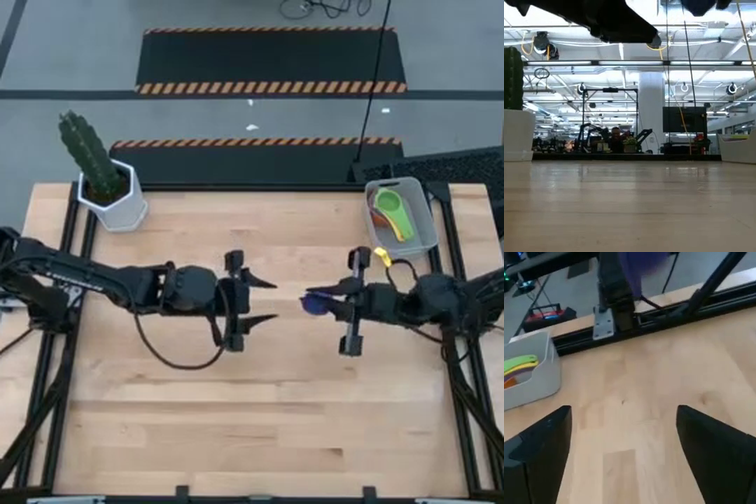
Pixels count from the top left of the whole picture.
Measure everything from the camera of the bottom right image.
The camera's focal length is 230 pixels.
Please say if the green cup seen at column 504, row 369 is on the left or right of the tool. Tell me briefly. Going by the photo, left.
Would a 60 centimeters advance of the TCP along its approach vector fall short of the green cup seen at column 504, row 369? no
